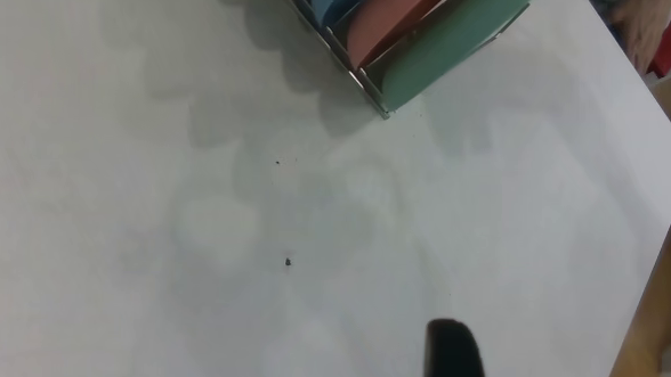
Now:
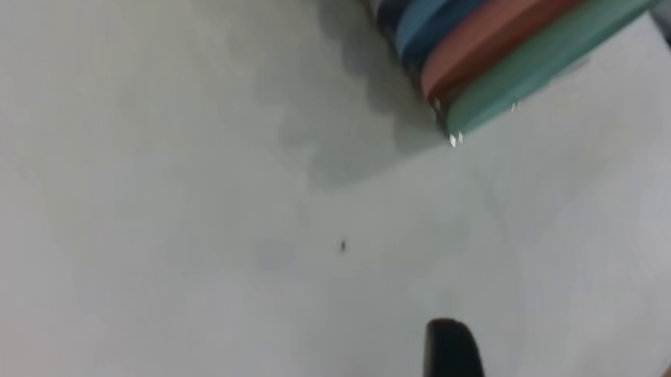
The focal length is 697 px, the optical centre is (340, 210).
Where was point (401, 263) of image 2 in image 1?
[354, 268]
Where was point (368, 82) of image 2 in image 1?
[282, 56]
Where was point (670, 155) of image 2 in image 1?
[596, 100]
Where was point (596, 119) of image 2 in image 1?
[523, 70]
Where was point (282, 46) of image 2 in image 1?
[172, 21]
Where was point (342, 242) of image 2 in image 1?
[287, 259]
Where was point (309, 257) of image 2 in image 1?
[249, 282]
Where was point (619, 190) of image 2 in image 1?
[556, 145]
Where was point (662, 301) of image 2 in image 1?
[613, 257]
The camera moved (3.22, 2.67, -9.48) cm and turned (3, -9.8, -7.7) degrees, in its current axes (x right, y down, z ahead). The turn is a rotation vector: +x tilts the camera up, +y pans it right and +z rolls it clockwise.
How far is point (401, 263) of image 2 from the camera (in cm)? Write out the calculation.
In image 1: (354, 268)
Lens distortion: small
Without the rotation = (354, 268) rotated by (-3, 9.8, 7.7) degrees = (464, 316)
Shift in x = 464 − 401 = 63 px
Pixels from centre = 464 − 340 = 124 px
Depth = (focal length × move right − pixels from centre × move ahead) ÷ shift = (697 × 3.22 − 124 × (-9.48)) ÷ 63 = (2244.34 − (-1175.52)) ÷ 63 = 3419.86 ÷ 63 = 54.3 cm
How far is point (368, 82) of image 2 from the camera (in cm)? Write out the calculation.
In image 1: (282, 56)
Lens distortion: small
Without the rotation = (282, 56) rotated by (-3, 9.8, 7.7) degrees = (420, 95)
Shift in x = 420 − 368 = 52 px
Pixels from centre = 420 − 340 = 80 px
Depth = (focal length × move right − pixels from centre × move ahead) ÷ shift = (697 × 3.22 − 80 × (-9.48)) ÷ 52 = (2244.34 − (-758.4)) ÷ 52 = 3002.74 ÷ 52 = 57.7 cm
